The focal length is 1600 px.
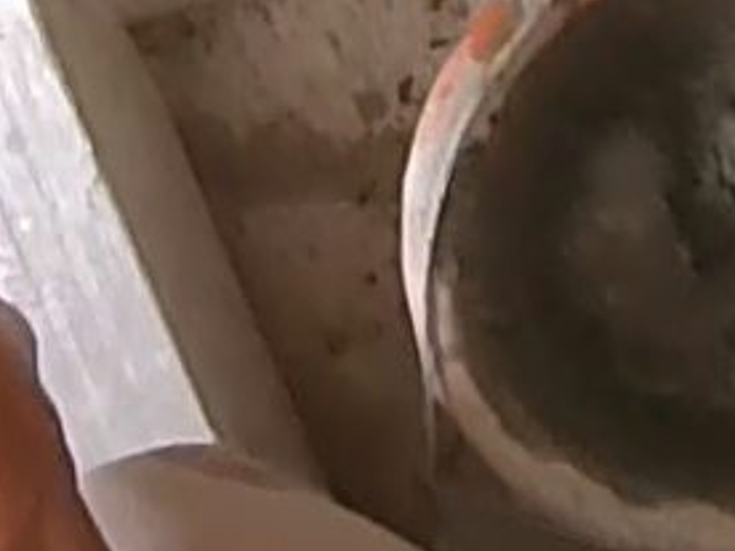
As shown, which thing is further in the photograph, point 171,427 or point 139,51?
point 139,51

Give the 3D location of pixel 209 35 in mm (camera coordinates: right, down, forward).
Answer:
(-75, -114, 769)

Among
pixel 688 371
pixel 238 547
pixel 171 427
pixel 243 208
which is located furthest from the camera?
pixel 243 208

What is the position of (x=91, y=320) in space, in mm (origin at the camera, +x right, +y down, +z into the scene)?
(-101, 17, 596)

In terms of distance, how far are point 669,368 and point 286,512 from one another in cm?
27.5

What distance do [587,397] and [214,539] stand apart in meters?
0.280

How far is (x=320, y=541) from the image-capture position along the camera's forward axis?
18.69 inches

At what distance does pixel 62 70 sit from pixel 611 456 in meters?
0.289

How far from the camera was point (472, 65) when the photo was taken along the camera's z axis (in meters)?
0.591

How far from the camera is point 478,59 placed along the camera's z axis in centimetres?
59.1

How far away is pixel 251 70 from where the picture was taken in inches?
30.08

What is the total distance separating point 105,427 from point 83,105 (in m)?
0.121

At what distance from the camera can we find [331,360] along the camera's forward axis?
775 millimetres

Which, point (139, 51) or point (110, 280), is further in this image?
point (139, 51)

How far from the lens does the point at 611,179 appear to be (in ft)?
2.298

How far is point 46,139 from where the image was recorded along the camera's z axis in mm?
601

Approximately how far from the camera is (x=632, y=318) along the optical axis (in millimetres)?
700

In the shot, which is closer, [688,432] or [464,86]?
[464,86]

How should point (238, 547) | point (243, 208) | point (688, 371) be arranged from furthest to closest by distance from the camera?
point (243, 208), point (688, 371), point (238, 547)

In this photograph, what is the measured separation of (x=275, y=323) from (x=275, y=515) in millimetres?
302

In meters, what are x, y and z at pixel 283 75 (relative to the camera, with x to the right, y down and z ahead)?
(-0.040, -0.095, 0.762)

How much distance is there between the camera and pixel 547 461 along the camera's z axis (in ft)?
1.881

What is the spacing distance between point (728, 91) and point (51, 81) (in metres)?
0.284
